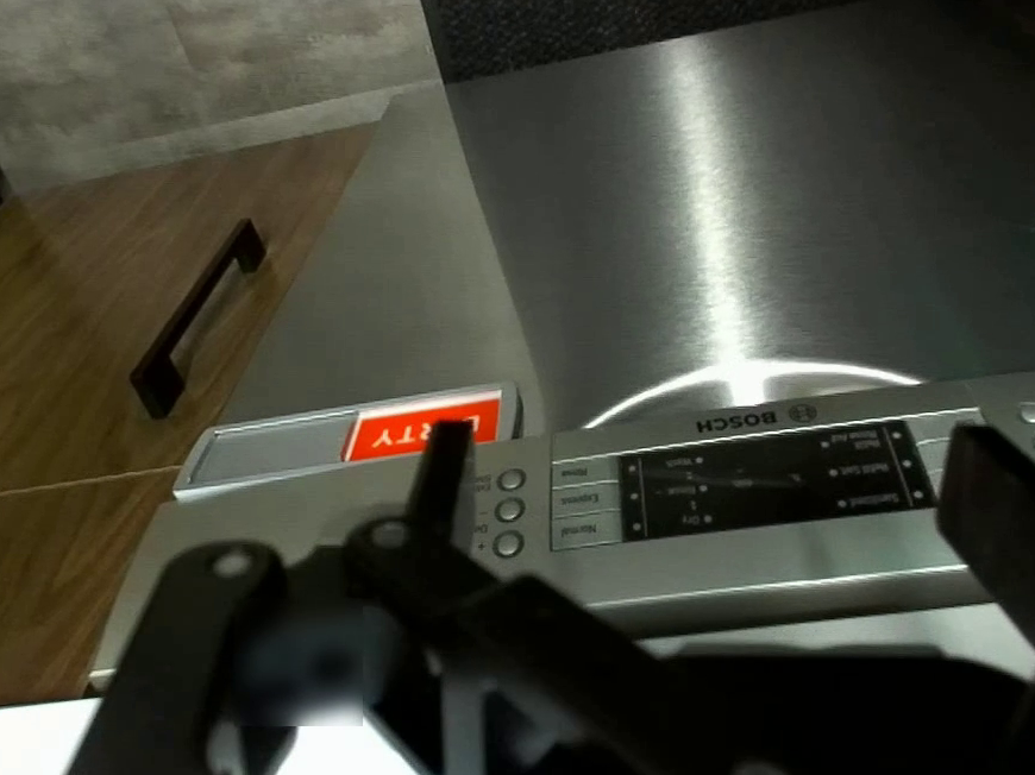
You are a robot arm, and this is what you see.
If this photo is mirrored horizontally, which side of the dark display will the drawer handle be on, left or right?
right
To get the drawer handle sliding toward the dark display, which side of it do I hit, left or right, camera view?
left
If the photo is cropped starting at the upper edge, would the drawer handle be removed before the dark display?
yes
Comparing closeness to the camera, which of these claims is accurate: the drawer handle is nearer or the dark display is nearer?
the dark display is nearer
